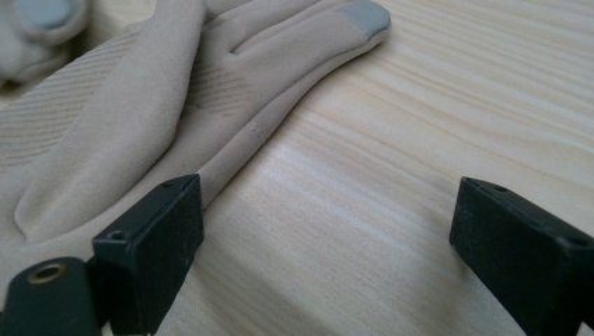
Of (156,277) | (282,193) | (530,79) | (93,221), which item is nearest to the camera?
(156,277)

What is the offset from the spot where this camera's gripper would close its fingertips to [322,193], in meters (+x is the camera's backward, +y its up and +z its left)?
(-0.001, -0.003, -0.001)

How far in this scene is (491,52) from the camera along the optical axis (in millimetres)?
145

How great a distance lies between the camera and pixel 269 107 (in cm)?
12.5

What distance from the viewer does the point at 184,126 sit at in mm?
110

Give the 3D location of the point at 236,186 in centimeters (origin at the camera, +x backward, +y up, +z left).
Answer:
(-11.5, -0.7, 2.3)

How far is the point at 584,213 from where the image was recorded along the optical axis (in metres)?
0.11

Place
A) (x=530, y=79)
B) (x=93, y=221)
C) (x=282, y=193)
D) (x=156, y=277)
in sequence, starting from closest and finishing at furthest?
(x=156, y=277)
(x=93, y=221)
(x=282, y=193)
(x=530, y=79)

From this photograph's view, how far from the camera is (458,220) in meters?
0.09

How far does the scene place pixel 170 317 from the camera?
0.10m

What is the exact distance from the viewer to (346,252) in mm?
103

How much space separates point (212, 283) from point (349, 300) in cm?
4.5

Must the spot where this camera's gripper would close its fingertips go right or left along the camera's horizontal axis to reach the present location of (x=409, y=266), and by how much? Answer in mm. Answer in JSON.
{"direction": "right", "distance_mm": 29}

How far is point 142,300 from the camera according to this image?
59mm

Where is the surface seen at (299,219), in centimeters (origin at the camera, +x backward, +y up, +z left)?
(-10.9, -1.8, -0.1)

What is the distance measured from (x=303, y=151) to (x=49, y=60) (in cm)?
12.9

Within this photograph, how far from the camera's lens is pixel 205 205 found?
10.6cm

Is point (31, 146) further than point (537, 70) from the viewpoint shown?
No

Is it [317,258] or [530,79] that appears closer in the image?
[317,258]

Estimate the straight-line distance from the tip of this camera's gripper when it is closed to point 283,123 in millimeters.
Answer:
33

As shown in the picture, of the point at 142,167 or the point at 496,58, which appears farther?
the point at 496,58

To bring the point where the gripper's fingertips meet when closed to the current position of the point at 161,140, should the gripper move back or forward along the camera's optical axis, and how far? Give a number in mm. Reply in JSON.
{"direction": "back", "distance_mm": 18}

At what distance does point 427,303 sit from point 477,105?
8.6cm

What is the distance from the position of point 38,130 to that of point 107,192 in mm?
55

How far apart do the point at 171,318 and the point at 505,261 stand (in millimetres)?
94

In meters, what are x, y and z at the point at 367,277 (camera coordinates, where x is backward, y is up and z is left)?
(-0.100, -0.036, -0.023)
